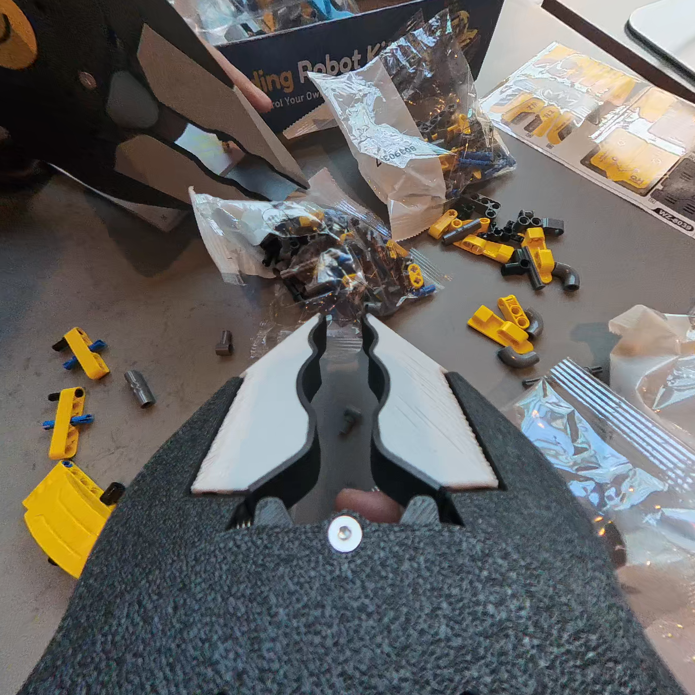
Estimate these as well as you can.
Report the point-to-point distance between the surface at [321, 198] and the surface at [665, 321]. (Unit: millimetres) Number only. -> 214
Report the point-to-point distance between the surface at [543, 192] and the surface at [348, 451]. (Unit: millimetres) Number only. -> 228
Report the point-to-point distance between the surface at [295, 349] and the surface at [279, 180]. (Unit: millimetres) Number only. -> 181
Find the depth of the surface at [348, 451]. (Unit: millimetres) Number only. -> 159
What's the depth of the surface at [295, 349] in this frame in millimetres? Number only. -> 108
Tell which is farther away: the surface at [543, 192] or the surface at [665, 321]. -> surface at [543, 192]
